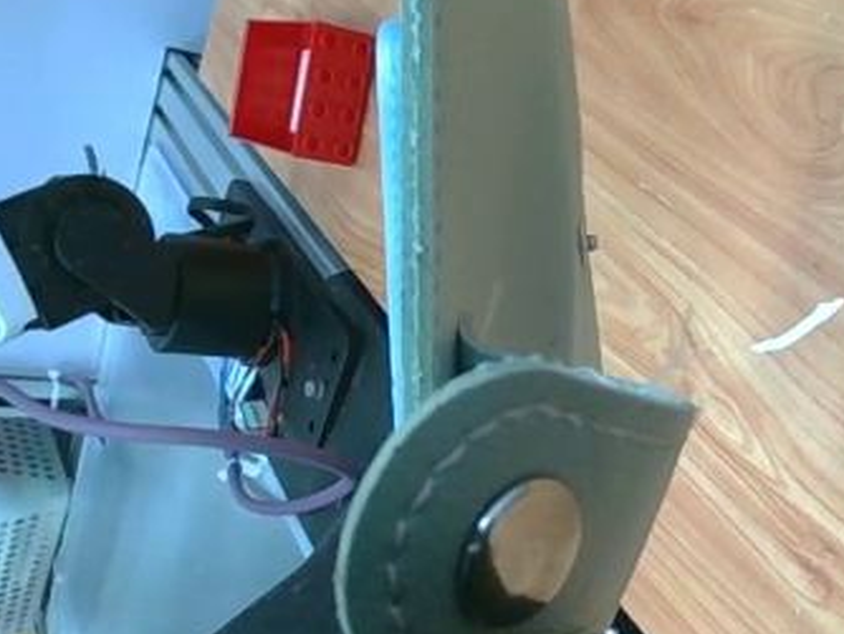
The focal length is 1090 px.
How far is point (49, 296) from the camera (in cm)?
49.2
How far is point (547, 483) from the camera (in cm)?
8.7
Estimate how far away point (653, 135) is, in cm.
35.4
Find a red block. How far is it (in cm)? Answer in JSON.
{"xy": [301, 92], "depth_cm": 51.7}
